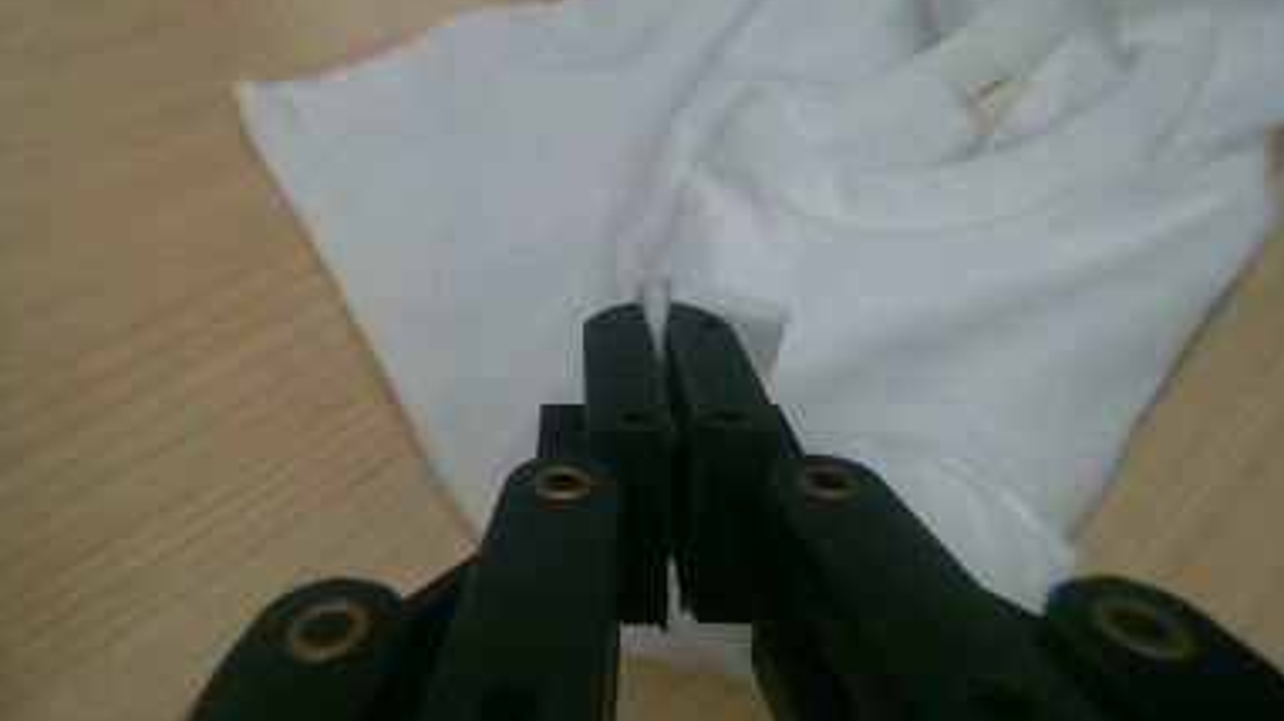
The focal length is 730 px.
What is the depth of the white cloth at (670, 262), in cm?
20.9
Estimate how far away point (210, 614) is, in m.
0.15
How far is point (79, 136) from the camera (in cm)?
24.2
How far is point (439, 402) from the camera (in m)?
0.19
